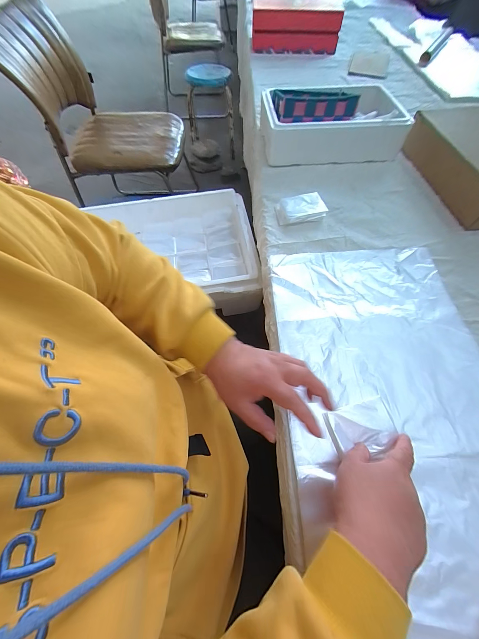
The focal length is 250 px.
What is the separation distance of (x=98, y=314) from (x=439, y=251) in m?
0.570

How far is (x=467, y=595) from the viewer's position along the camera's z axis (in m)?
0.252

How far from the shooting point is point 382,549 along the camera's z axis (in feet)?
0.647

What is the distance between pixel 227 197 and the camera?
663 millimetres

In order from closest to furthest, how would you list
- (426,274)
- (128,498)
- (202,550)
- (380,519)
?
(128,498) < (380,519) < (202,550) < (426,274)

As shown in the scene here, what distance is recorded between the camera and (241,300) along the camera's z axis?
566 millimetres

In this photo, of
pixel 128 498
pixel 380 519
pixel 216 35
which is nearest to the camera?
pixel 128 498

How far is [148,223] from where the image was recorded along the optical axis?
68.1 cm

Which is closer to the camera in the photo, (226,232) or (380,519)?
(380,519)

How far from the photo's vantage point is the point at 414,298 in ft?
1.372

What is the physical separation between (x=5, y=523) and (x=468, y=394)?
0.497 meters

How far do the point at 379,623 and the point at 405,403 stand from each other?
23.8cm

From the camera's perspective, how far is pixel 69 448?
15.6 centimetres

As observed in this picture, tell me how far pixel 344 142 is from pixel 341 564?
0.722 metres

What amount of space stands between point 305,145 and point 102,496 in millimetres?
696

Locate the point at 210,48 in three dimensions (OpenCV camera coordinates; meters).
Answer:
(-0.165, -1.521, 1.381)

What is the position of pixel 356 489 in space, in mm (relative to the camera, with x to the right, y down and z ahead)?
(113, 164, 238)

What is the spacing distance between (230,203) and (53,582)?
2.336 ft

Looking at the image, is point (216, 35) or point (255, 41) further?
point (216, 35)

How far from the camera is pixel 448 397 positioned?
347mm

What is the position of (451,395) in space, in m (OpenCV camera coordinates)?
(0.299, 0.108, 0.348)

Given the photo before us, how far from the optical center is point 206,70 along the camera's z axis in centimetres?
128.5

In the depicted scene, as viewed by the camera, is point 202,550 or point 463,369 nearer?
point 202,550
